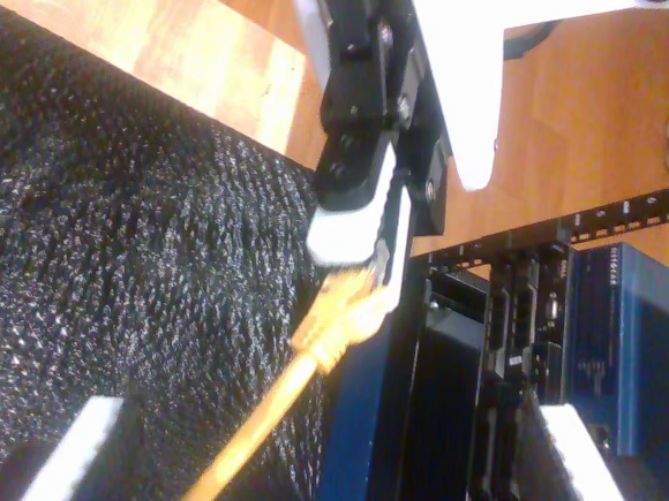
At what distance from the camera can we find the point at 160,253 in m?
0.553

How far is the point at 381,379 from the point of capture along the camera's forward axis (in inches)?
28.06

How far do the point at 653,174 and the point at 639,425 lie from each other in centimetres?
241.4

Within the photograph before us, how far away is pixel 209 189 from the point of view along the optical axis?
1.919 feet

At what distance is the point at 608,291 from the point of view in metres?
0.550

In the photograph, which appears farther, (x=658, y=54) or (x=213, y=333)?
(x=658, y=54)

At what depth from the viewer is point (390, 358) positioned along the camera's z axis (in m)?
0.721

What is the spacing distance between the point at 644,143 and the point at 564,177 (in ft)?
1.826

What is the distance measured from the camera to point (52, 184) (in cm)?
51.1

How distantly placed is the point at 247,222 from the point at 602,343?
30.1 cm

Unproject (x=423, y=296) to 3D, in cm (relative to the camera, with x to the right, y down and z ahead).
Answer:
(9.5, 4.9, 74.4)

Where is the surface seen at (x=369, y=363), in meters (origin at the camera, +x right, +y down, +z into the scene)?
(0.035, 0.114, 0.710)

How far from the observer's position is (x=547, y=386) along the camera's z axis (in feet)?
1.801

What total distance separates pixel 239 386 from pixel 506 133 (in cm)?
181.0

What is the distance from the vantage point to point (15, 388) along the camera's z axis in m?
0.479

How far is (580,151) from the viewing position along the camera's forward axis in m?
2.432

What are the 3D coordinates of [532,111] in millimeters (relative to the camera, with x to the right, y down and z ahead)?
(649, -458, 2308)

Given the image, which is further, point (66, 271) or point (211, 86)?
point (211, 86)

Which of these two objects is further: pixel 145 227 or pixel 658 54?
pixel 658 54

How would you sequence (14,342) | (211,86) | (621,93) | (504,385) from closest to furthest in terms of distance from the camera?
(14,342) → (504,385) → (211,86) → (621,93)

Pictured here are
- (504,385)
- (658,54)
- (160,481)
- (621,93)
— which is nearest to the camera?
(160,481)

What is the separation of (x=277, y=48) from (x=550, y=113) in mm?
1783

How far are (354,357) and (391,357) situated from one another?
4.5cm
